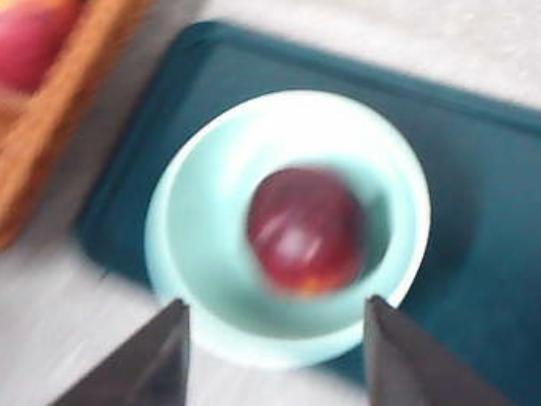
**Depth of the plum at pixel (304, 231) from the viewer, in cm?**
Roughly 30.6 cm.

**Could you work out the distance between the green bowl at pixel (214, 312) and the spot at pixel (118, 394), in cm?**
I'd say 22.8 cm.

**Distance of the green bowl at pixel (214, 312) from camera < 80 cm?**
yes

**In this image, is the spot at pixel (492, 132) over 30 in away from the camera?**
no

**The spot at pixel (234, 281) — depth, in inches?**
13.6 in.

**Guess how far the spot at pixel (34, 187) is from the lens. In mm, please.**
The spot at pixel (34, 187) sits about 389 mm away.

